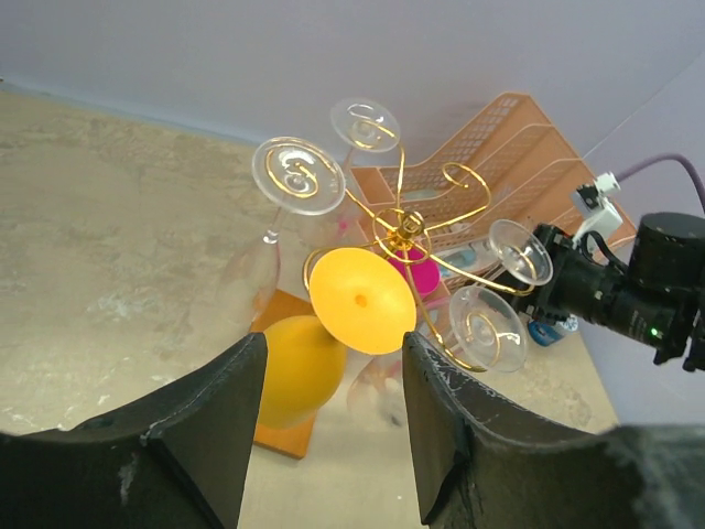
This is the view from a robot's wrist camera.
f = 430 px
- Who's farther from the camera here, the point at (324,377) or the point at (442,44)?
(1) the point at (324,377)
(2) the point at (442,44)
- 2
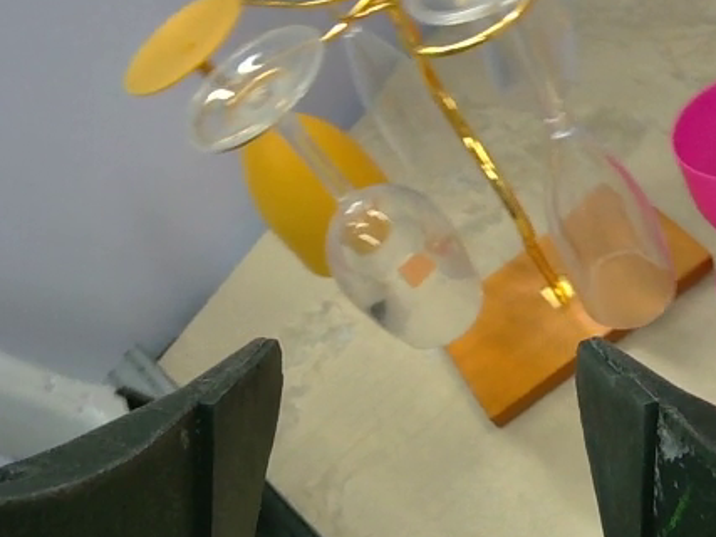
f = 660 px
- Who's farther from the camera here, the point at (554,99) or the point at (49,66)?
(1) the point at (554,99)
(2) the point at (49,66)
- 2
